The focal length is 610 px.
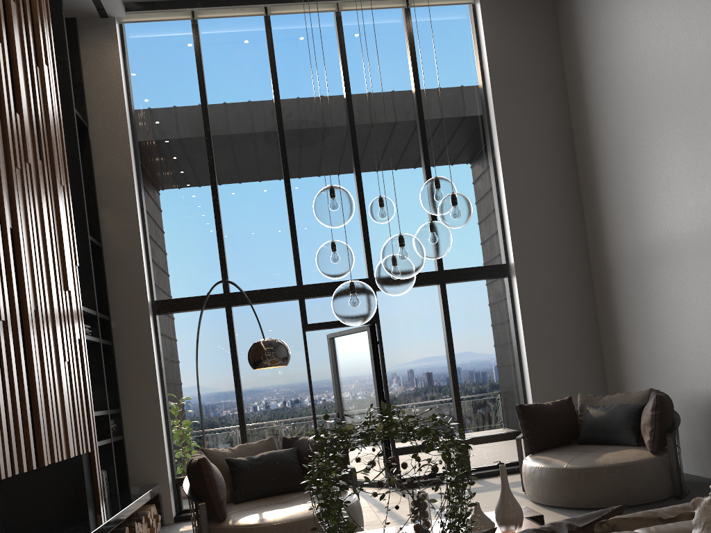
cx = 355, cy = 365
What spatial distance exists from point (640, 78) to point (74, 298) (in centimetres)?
574

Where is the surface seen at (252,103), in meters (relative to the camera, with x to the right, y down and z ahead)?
(-1.24, -3.15, 7.29)

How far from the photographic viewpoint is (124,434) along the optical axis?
22.1ft

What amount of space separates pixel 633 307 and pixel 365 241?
10.2ft

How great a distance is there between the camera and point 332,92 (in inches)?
291

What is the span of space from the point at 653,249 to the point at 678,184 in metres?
0.71

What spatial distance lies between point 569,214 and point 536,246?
58 centimetres

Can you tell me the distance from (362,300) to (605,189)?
4.98 m

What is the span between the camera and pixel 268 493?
5217mm

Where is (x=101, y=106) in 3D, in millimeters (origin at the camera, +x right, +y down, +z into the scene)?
(-2862, -2912, 6834)

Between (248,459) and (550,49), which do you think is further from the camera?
(550,49)

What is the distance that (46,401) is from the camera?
4300mm

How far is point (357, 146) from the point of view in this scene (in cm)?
730

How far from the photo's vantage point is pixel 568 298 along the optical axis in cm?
734

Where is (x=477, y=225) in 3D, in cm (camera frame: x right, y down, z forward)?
(151, -174, 753)

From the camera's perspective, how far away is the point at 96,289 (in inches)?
264

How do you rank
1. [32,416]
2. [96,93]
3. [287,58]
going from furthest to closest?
[287,58] > [96,93] > [32,416]

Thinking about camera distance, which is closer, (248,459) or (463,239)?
(248,459)

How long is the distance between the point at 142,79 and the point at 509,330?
5.32 meters

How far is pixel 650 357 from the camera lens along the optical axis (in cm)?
641

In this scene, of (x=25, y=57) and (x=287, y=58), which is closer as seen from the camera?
(x=25, y=57)

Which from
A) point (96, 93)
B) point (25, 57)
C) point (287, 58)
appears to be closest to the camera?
point (25, 57)

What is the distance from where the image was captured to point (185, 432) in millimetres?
7058
